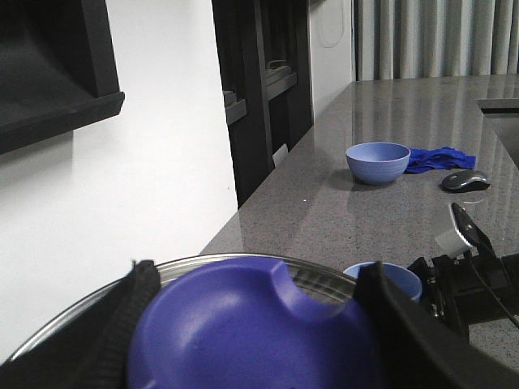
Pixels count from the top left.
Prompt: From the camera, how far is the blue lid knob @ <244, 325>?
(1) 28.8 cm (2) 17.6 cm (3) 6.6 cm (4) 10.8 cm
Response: (4)

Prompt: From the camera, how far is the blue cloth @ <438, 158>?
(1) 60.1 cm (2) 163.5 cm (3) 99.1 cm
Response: (3)

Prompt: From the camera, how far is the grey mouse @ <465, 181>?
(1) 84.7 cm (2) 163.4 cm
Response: (1)

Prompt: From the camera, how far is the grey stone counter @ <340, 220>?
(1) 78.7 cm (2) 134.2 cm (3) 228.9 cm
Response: (1)

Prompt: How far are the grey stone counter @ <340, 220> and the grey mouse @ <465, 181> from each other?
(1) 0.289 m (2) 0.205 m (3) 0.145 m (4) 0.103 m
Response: (1)

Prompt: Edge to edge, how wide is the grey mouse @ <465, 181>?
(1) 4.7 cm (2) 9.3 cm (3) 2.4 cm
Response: (1)

